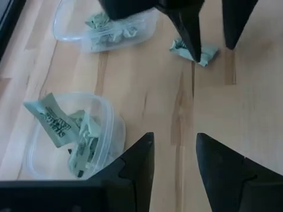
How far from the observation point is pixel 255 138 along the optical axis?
0.538 feet

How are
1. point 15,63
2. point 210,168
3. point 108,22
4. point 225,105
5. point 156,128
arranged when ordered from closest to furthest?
point 210,168 → point 225,105 → point 156,128 → point 108,22 → point 15,63

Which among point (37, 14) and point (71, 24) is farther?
point (37, 14)

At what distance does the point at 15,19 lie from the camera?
0.405 m

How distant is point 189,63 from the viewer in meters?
0.218

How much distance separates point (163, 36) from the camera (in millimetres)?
247

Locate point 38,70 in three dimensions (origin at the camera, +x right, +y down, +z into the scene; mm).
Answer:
(-166, -58, 323)

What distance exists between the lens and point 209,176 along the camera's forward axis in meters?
0.082

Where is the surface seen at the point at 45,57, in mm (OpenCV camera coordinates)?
(-157, -80, 328)

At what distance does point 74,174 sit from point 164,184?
0.278ft

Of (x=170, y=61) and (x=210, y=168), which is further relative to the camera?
(x=170, y=61)

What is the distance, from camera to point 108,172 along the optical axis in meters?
0.063

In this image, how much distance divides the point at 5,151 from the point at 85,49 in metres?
0.185

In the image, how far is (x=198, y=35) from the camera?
0.558 feet

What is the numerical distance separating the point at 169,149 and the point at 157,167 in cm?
2.2

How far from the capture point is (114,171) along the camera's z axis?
6.5 cm

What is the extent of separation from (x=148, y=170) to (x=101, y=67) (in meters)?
0.214
